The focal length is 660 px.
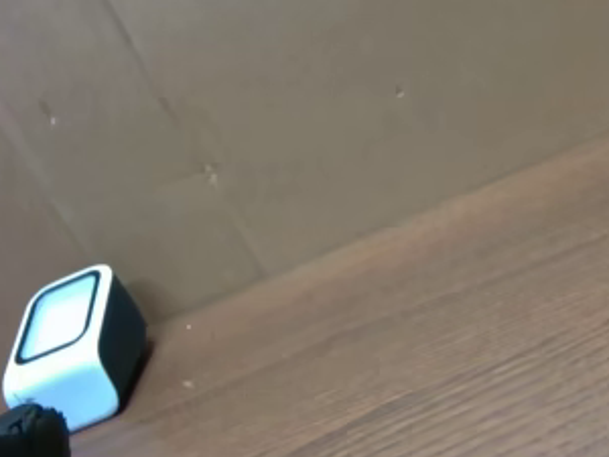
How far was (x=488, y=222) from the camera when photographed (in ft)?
1.840

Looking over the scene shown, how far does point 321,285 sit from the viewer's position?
61.1 cm

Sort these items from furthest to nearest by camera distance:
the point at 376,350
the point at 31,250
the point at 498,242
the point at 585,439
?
the point at 31,250
the point at 498,242
the point at 376,350
the point at 585,439

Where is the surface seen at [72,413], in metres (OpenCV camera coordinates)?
(-0.186, 0.150, 0.579)

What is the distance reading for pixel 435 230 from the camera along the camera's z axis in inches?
23.49

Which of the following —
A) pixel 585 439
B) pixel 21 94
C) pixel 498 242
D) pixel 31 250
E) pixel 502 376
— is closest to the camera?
pixel 585 439

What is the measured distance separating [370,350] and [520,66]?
11.74 inches

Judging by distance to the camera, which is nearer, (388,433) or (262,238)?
(388,433)

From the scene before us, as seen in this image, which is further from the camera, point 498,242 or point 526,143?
point 526,143

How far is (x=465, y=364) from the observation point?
16.27 inches

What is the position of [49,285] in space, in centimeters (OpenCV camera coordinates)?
(-23.1, 5.1, 65.3)

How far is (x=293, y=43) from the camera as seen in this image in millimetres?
588

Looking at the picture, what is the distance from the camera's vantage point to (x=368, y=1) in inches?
22.35

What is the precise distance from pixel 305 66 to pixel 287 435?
0.321 metres

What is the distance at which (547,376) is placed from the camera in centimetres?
36.9

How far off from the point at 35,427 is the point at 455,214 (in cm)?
54.4

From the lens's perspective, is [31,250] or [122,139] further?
[31,250]

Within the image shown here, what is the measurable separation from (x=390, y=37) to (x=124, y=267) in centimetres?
34.6

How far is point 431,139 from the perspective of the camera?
24.20 inches

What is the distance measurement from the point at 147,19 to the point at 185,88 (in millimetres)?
66

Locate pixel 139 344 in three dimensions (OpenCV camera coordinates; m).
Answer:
(-0.150, 0.107, 0.648)

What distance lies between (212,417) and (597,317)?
28.5cm

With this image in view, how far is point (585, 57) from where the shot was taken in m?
0.572
